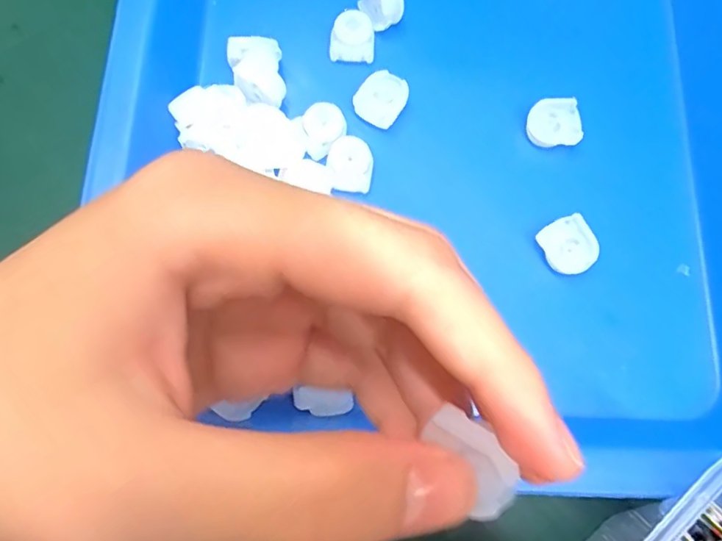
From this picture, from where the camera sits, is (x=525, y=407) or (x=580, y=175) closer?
(x=525, y=407)

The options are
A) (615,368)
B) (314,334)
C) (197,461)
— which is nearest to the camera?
(197,461)

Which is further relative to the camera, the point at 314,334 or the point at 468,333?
the point at 314,334

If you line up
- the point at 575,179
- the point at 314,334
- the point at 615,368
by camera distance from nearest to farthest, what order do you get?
1. the point at 314,334
2. the point at 615,368
3. the point at 575,179

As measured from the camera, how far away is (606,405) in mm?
182

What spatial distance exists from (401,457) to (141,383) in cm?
4.3

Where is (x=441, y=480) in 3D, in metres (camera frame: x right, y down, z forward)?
(0.013, 0.034, 0.093)

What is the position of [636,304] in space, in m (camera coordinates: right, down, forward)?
(0.094, 0.012, 0.195)

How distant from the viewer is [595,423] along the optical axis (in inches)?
7.02

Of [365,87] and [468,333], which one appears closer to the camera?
[468,333]

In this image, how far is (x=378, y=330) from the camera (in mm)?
125

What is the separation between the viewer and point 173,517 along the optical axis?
8.3cm

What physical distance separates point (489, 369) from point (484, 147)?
0.450 ft

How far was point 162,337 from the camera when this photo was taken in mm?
92

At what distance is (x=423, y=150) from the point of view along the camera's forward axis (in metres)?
0.205

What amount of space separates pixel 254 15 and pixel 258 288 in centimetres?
18.1

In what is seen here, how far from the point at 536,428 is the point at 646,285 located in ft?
0.420

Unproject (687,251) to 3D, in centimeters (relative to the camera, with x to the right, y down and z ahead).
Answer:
(11.5, -0.7, 19.9)

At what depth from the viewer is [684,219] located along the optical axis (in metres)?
0.204

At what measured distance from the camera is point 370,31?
21.2cm

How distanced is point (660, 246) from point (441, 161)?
8.3 centimetres

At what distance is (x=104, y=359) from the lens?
8.7 cm

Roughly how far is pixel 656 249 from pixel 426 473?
0.489 feet
